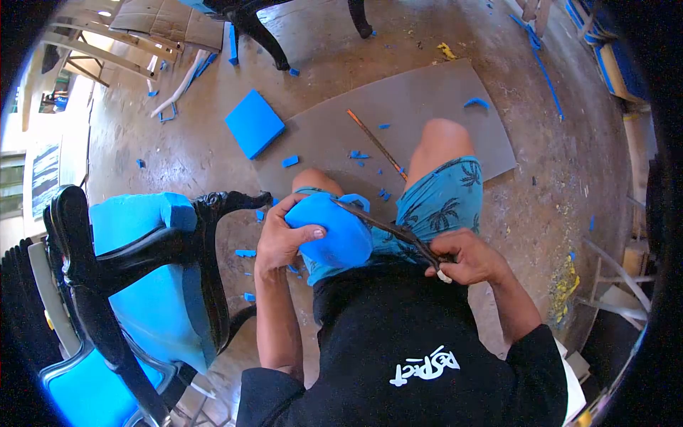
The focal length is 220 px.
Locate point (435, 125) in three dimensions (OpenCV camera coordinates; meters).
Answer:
(0.222, -0.181, 0.407)

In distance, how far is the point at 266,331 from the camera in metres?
0.323

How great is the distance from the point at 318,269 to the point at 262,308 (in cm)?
17.7

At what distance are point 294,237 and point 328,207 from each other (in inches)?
2.54

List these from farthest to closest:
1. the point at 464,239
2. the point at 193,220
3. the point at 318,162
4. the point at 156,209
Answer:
the point at 318,162
the point at 193,220
the point at 156,209
the point at 464,239

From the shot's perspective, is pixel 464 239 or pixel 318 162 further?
pixel 318 162

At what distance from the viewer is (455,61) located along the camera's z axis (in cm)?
57.8

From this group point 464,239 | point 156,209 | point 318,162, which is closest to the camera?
point 464,239

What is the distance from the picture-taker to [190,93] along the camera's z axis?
797mm

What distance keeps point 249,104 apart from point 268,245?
640mm

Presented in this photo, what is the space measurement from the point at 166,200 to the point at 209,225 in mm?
123

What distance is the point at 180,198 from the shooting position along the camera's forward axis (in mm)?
334

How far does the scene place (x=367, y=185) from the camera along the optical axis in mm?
683

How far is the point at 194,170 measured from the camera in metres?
0.821

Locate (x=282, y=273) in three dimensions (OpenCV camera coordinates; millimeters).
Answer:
(-81, 104, 343)

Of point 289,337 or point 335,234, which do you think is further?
point 289,337

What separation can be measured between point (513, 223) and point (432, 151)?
56.6cm

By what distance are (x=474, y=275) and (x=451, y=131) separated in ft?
1.020

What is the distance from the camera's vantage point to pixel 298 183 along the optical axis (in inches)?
25.07

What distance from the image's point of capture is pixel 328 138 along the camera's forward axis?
688 mm

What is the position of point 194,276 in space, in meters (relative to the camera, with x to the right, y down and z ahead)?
(-0.266, 0.129, 0.347)

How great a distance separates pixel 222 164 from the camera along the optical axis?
2.586ft

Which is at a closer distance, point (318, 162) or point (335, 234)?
point (335, 234)
